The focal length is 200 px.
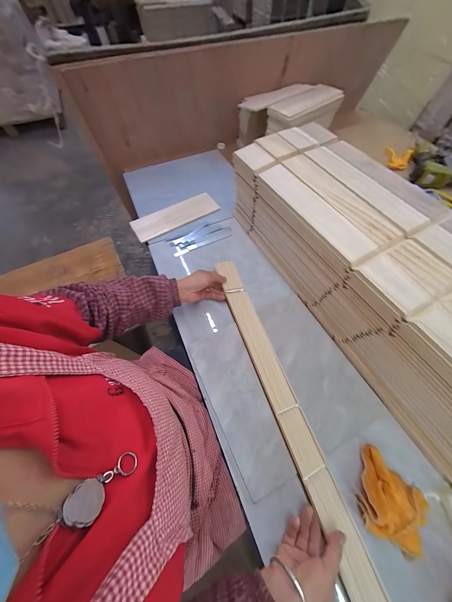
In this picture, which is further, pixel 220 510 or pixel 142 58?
pixel 142 58

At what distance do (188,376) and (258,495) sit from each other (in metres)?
0.258

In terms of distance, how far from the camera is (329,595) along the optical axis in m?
0.246

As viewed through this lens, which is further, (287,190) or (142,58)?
(142,58)

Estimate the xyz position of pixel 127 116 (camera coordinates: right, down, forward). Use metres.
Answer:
(-0.329, -0.617, 0.670)

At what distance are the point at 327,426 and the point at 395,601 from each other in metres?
0.218

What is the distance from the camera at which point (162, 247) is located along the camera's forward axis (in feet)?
1.995

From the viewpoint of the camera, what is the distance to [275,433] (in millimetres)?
378

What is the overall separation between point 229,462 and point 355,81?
56.31 inches

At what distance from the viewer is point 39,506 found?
0.142m

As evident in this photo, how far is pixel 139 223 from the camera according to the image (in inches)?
25.31

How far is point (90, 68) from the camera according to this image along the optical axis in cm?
56.1

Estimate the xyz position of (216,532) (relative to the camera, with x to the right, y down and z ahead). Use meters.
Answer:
(-0.018, 0.433, 0.375)

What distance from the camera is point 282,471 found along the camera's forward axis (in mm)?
355

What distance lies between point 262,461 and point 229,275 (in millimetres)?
393

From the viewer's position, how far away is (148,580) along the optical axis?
0.502 ft

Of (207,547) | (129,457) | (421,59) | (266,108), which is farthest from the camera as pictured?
(421,59)

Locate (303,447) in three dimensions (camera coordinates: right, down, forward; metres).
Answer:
(0.139, 0.263, 0.360)

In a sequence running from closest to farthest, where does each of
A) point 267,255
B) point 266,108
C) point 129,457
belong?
point 129,457
point 267,255
point 266,108

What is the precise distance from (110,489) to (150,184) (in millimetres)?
863

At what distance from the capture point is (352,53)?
2.473ft

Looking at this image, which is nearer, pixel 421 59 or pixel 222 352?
pixel 222 352

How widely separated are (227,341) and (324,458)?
0.904ft
